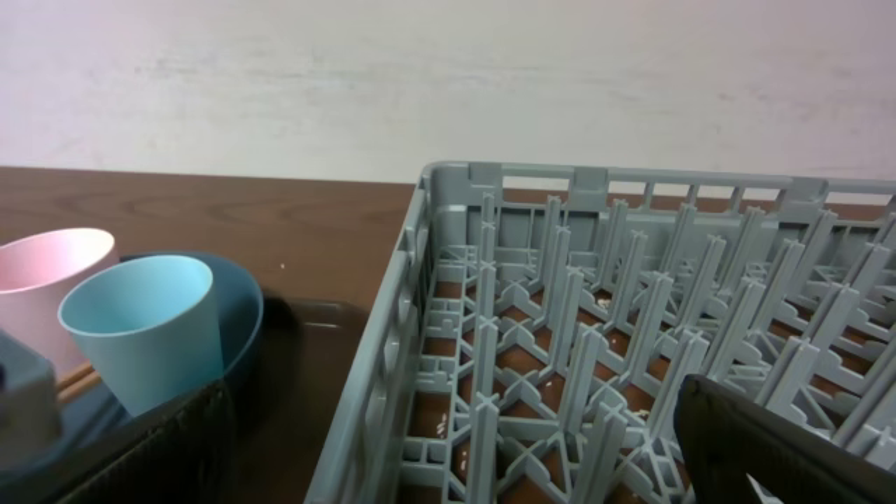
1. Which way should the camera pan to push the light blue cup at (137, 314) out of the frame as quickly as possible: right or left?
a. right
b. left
a. right
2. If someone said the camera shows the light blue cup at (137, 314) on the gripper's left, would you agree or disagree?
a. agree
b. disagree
a. agree
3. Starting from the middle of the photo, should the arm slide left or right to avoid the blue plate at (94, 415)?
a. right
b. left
a. right
